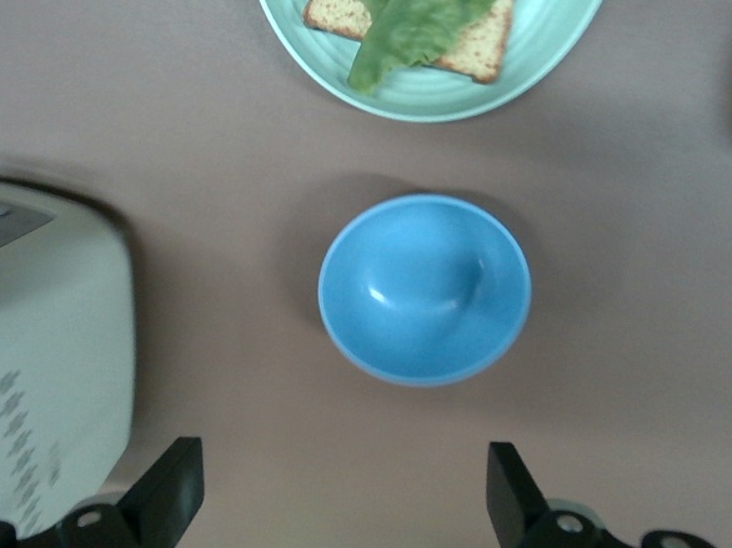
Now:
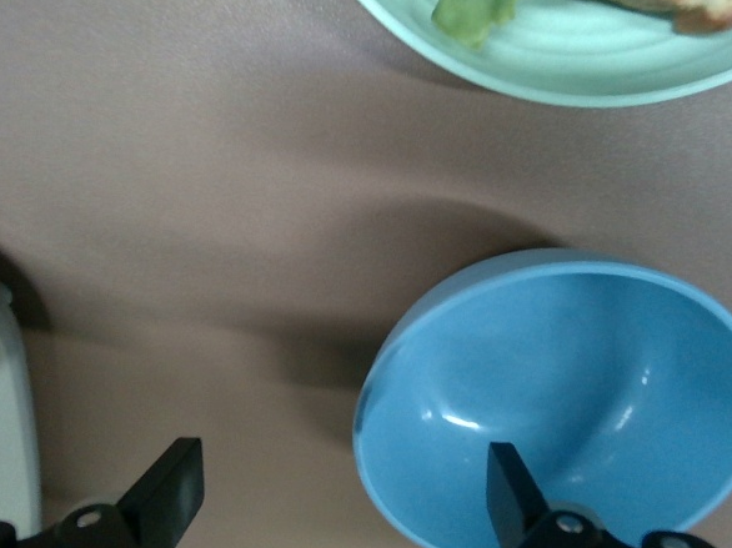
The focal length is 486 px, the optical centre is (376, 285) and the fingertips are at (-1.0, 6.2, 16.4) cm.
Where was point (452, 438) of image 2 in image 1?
[377, 307]
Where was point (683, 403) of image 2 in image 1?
[503, 283]
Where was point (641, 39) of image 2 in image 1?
[458, 85]
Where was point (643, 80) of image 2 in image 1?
[458, 106]
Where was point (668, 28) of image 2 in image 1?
[470, 79]
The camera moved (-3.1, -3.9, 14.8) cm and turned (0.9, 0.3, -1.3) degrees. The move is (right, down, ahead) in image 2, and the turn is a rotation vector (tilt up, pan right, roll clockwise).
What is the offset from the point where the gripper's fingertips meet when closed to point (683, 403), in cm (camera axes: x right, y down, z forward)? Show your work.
In image 1: (503, 283)
Lens distortion: small
Corrected for the turn = (503, 283) rotated by (-0.9, -0.3, 1.3) degrees = (500, 293)
Shift in x = 500 − 683 = -183 px
Pixels from centre = 500 − 376 = 124 px
Depth = (focal length × move right − pixels from centre × move ahead) ÷ shift = (486 × (-3.1) − 124 × 14.8) ÷ (-183) = (-1506.6 − 1835.2) ÷ (-183) = -3341.8 ÷ (-183) = 18.3 cm
Right of the camera ≈ 11.7 cm
Down from the camera ≈ 4.5 cm
Offset = (right, down, depth) − fingertips = (11.7, 4.5, 18.3) − (-1.0, 6.2, 16.4) = (12.7, -1.7, 1.9) cm
Would closing now pinch that exact spot? no
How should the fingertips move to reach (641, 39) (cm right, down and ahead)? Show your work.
In image 1: (458, 85)
Lens distortion: small
Corrected for the turn = (458, 85) rotated by (-0.9, -0.3, 1.3) degrees = (459, 96)
Shift in x = 459 − 641 = -182 px
Pixels from centre = 459 − 376 = 83 px
Depth = (focal length × move right − pixels from centre × move ahead) ÷ shift = (486 × (-3.1) − 83 × 14.8) ÷ (-182) = (-1506.6 − 1228.4) ÷ (-182) = -2735 ÷ (-182) = 15.0 cm
Right of the camera = (x − centre x) × depth ÷ focal length = (641 − 376) × 15.0 ÷ 486 = 8.2 cm
Down from the camera = (y − centre y) × depth ÷ focal length = (39 − 285) × 15.0 ÷ 486 = -7.6 cm
Offset = (right, down, depth) − fingertips = (8.2, -7.6, 15.0) − (-1.0, 6.2, 16.4) = (9.2, -13.8, -1.4) cm
Would closing now pinch that exact spot? no
